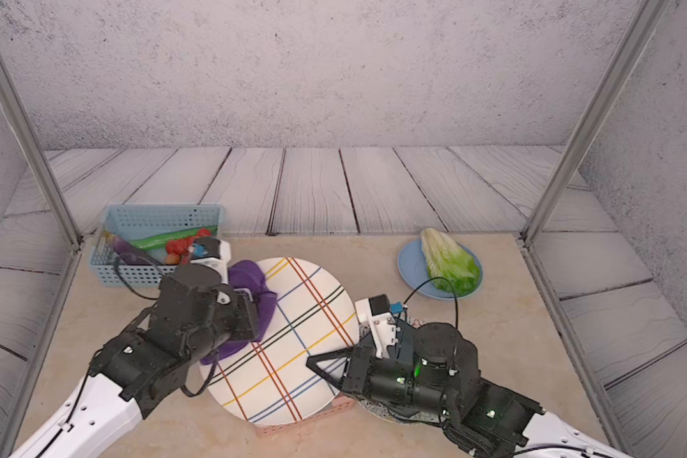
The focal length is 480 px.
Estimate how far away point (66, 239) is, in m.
1.25
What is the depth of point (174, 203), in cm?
118.8
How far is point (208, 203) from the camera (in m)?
1.20
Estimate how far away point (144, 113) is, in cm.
101.7
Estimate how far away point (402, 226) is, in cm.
126.2
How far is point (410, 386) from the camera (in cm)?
60.3
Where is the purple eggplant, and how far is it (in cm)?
(128, 253), 117.3 cm
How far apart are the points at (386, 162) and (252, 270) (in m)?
0.53
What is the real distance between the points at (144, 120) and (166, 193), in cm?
20.1
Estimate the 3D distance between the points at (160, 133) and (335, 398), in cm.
70.3
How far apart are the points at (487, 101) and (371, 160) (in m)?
0.26
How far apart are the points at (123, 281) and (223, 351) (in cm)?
15.3
